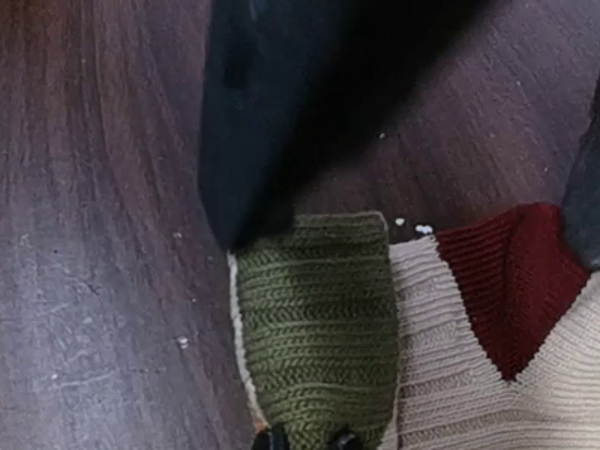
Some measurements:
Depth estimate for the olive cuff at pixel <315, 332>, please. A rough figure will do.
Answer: 93mm
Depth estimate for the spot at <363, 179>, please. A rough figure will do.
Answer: 143mm
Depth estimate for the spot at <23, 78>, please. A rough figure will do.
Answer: 148mm
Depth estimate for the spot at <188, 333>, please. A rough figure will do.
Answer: 119mm
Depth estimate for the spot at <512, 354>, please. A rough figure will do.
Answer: 115mm
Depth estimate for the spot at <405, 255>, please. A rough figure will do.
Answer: 129mm
